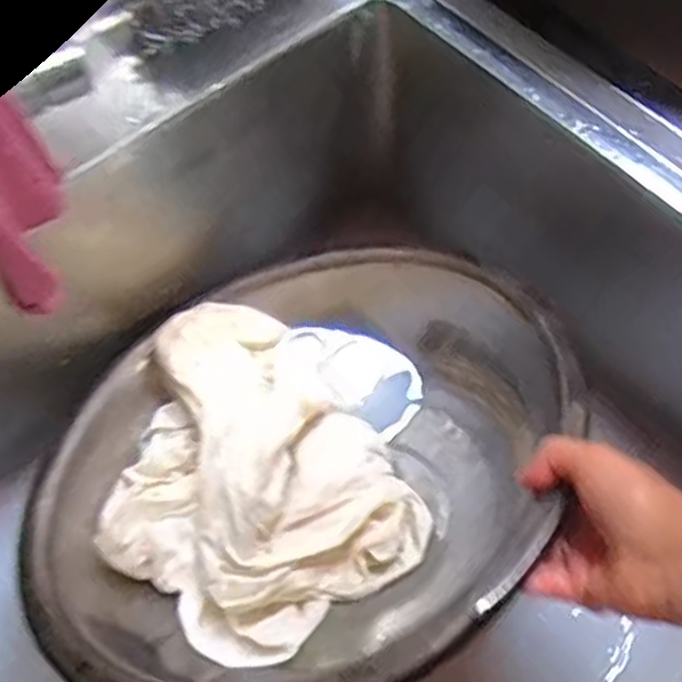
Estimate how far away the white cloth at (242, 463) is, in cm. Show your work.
Opposite edges: (244, 304), (244, 667)
Physical span ≈ 25.4 cm
Span in the image = 667 - 304 = 363 px
Focal length ≈ 780 px
Distance from the camera = focal length · physical span / span in the image = 780 · 25.4 / 363 = 54.6 cm
